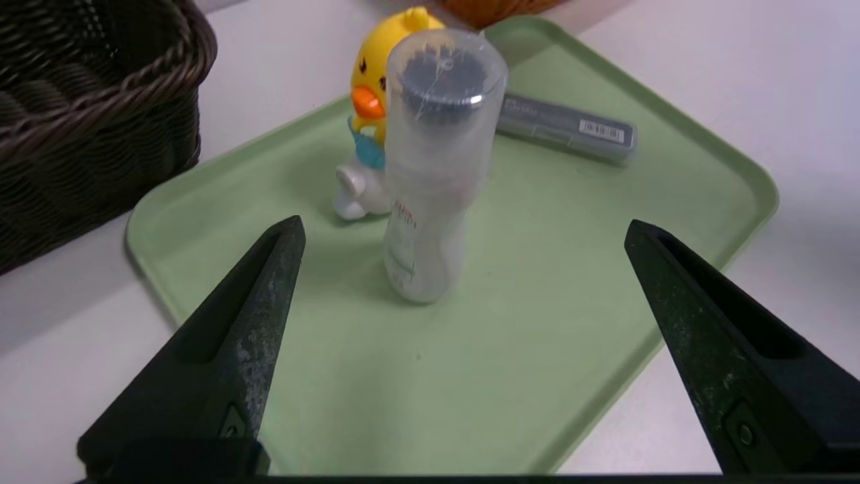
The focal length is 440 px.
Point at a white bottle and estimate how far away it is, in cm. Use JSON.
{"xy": [446, 74], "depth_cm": 13.3}
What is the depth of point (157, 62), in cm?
19.5
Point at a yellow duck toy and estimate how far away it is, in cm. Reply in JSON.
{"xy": [363, 199], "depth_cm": 25.3}
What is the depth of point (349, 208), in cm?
26.1
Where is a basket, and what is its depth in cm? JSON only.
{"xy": [105, 59], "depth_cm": 31.2}
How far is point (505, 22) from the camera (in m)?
0.39
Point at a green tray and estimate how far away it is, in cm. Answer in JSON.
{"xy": [467, 384], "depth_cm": 23.5}
